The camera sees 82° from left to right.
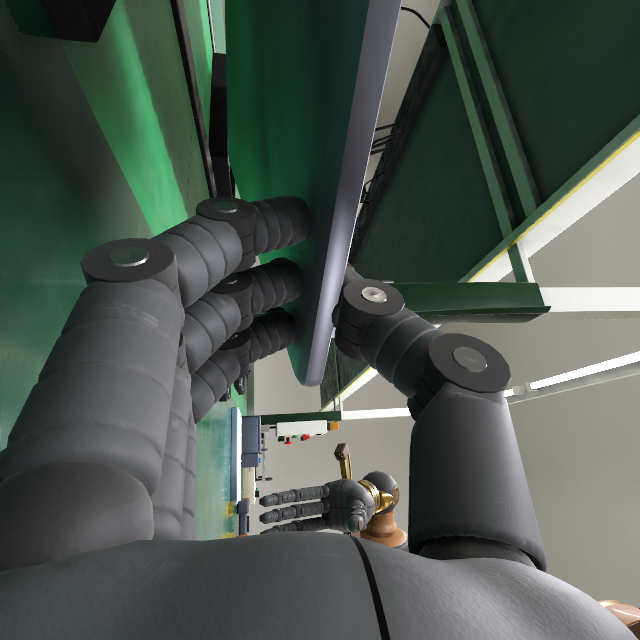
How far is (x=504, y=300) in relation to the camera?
1.663ft

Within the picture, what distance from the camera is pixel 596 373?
4.103 feet

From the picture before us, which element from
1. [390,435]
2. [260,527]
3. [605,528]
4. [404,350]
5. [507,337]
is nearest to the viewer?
[404,350]

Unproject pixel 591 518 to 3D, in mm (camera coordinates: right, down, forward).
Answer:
(1542, 1127, 2068)

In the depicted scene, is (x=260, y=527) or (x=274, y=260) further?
(x=260, y=527)

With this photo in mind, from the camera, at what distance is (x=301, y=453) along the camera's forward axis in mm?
3479

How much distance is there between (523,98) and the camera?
56.7 cm

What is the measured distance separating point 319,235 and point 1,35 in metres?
0.172

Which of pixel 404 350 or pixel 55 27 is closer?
pixel 404 350

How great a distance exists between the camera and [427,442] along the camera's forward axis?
7.8 centimetres

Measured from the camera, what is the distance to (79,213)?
218 millimetres

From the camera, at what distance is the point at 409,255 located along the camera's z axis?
101.0 centimetres

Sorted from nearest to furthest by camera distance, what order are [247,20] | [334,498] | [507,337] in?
[247,20] < [334,498] < [507,337]

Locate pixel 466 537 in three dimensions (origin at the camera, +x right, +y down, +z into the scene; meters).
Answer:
(0.025, 0.037, 0.062)

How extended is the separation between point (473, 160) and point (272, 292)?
2.377 ft

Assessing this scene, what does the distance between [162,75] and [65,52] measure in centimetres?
24.9

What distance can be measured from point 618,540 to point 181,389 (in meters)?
2.684

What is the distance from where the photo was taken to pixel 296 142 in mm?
120

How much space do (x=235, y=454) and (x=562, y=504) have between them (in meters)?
2.199

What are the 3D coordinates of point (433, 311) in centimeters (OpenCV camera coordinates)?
(15.1, -1.1, 48.4)

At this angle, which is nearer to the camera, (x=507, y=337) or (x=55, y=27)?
(x=55, y=27)

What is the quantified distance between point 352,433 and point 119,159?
11.775 ft

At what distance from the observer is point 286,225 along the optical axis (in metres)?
0.108
